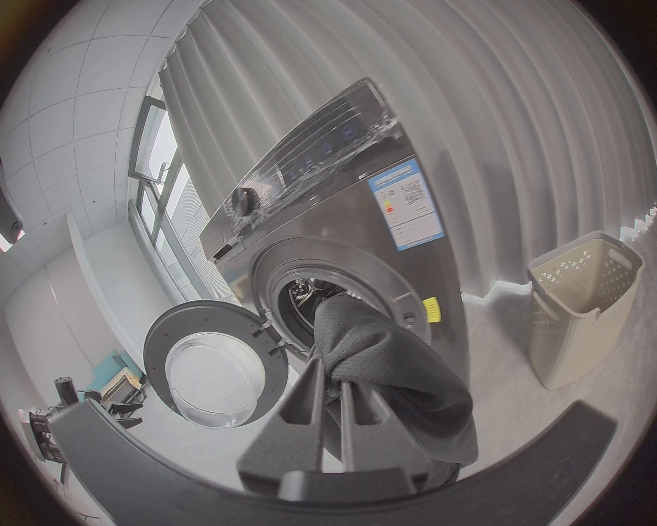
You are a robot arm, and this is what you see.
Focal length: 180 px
Between the spot at pixel 363,291 and the spot at pixel 377,235, which is further from where the shot was taken?
The spot at pixel 363,291
Between the spot at pixel 481,349 and the spot at pixel 267,179, which is further from where the shot was taken?
The spot at pixel 481,349
Between the spot at pixel 375,296 and the spot at pixel 210,138, which is further from where the shot was taken?
The spot at pixel 210,138
